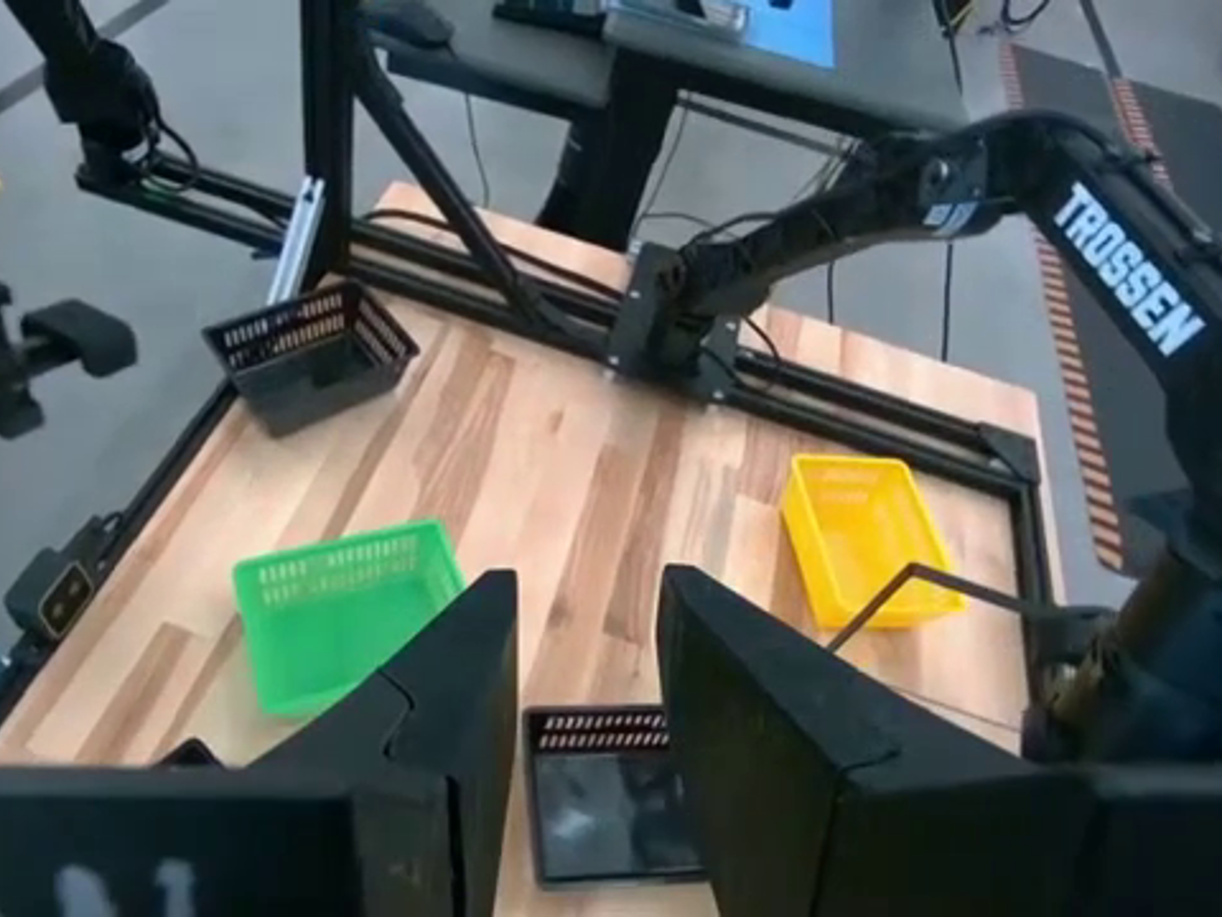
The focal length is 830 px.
Suppose a robot must pull the green basket at (339, 597), not push it, so it lines up with the image centre. Which side of the green basket at (339, 597) should the gripper hold, left or right? right
Which side should I shove the yellow basket at (861, 526) from, left or right, so it slides out of the frame across the more distant side edge? right
Which side of the image, right or left, is nearer to the yellow basket at (861, 526)? right
